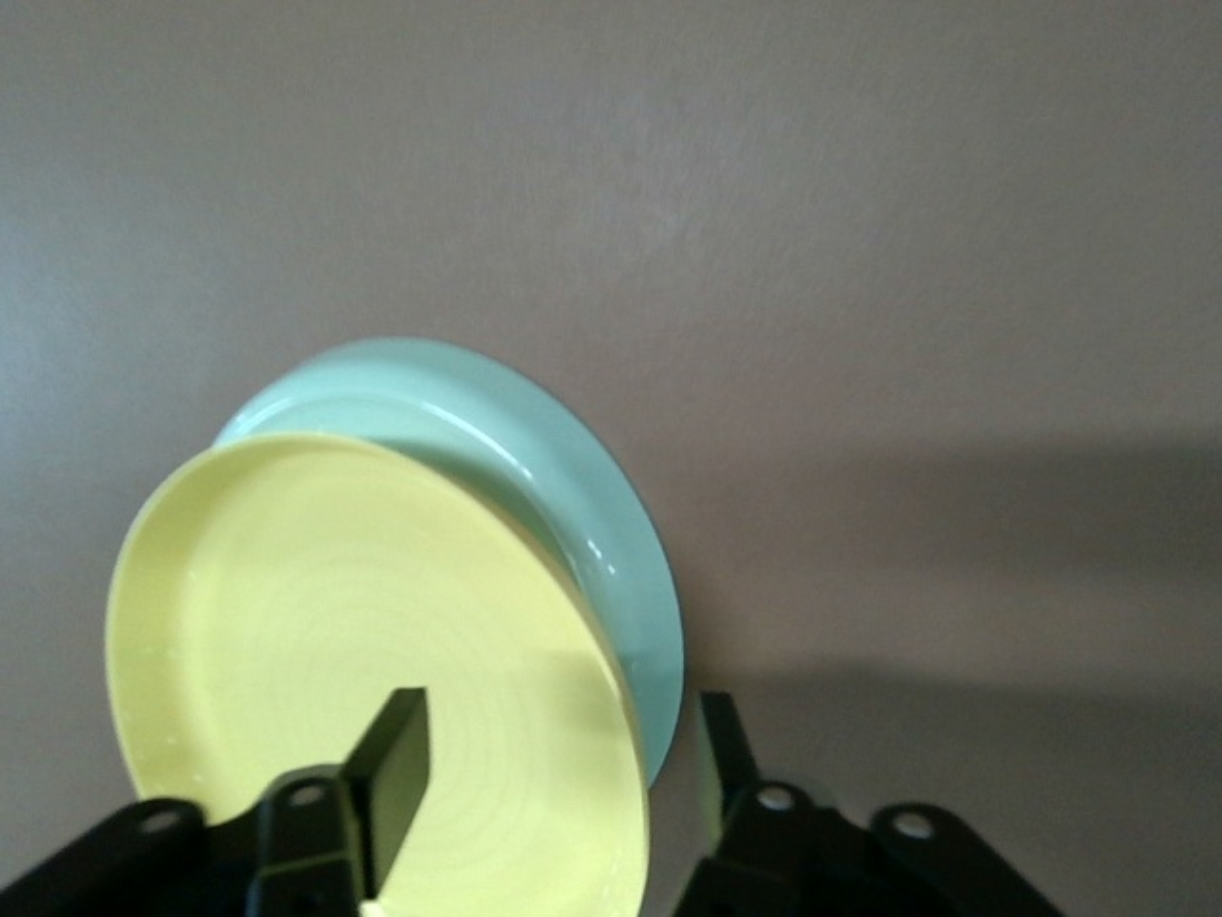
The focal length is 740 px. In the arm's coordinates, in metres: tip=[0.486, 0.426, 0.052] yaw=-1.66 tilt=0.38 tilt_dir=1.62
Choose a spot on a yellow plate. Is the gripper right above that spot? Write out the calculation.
Yellow plate: at (363, 669)
Spot straight below the gripper: (610, 680)
Offset right in the picture ≈ -0.087 m
Offset up in the picture ≈ -0.015 m
Picture right, in the arm's axes = (cos(yaw), sin(yaw)) = (cos(-1.66), sin(-1.66)) = (-0.089, -0.996)
Picture up, in the arm's axes = (-sin(yaw), cos(yaw)) = (0.996, -0.089)
Move = offset right × picture right + offset up × picture up = -0.087 × (-0.089, -0.996) + (-0.015) × (0.996, -0.089) = (-0.007, 0.088) m
Target = tip + move = (0.486, 0.426) + (-0.007, 0.088) = (0.479, 0.514) m
Length of the move = √((-0.007)² + 0.088²) = 0.088 m
Lined up (within 0.02 m)? 0.088 ≥ 0.02, so no
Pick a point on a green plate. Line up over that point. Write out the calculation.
Green plate: at (554, 497)
Spot straight below the gripper: (610, 680)
Offset right in the picture ≈ -0.023 m
Offset up in the picture ≈ 0.042 m
Picture right, in the arm's axes = (cos(yaw), sin(yaw)) = (cos(-1.66), sin(-1.66)) = (-0.089, -0.996)
Picture up, in the arm's axes = (-sin(yaw), cos(yaw)) = (0.996, -0.089)
Move = offset right × picture right + offset up × picture up = -0.023 × (-0.089, -0.996) + 0.042 × (0.996, -0.089) = (0.044, 0.019) m
Target = tip + move = (0.486, 0.426) + (0.044, 0.019) = (0.530, 0.445) m
Length of the move = √(0.044² + 0.019²) = 0.048 m
Lined up before moving (within 0.02 m)? 0.048 ≥ 0.02, so no
